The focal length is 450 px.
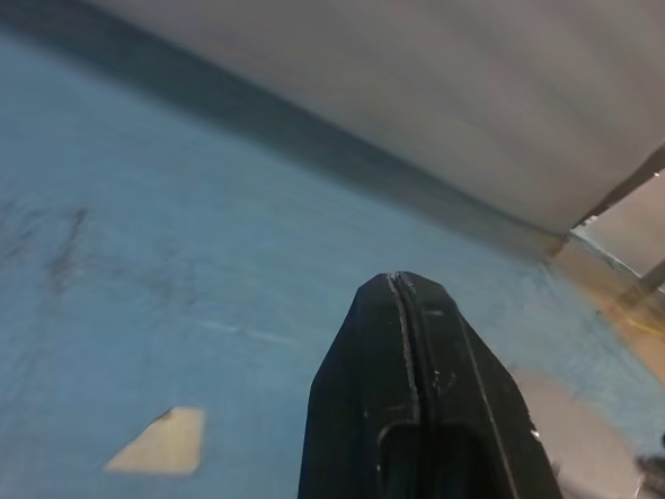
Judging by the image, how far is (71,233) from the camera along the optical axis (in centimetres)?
21.4

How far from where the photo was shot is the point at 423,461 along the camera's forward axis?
6.1 cm

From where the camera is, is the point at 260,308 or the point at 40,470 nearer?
the point at 40,470

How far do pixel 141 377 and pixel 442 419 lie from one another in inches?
5.83

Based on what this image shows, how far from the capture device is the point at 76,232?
0.216 m

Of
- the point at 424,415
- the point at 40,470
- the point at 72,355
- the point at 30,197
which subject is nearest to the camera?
the point at 424,415

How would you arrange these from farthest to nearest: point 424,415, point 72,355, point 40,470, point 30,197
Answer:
point 30,197, point 72,355, point 40,470, point 424,415

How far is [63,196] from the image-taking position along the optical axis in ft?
0.758

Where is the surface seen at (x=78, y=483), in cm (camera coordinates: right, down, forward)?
(-7.8, 7.2, 13.6)

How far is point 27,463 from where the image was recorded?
0.437 feet

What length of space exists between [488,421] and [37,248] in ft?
0.673

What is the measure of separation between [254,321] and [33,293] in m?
0.099

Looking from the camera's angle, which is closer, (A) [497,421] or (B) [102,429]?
(A) [497,421]

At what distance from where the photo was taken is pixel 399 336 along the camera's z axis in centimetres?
7.3

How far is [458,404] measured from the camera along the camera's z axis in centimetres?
6.1

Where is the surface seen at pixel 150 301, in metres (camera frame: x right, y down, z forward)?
(-0.084, 0.024, 0.207)

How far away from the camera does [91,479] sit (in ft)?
0.456

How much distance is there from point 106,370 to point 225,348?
0.178 feet

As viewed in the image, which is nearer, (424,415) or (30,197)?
(424,415)

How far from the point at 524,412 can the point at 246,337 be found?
17.5 cm

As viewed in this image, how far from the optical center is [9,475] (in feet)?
0.423

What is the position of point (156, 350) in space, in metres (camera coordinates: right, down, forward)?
(-0.074, 0.043, 0.188)
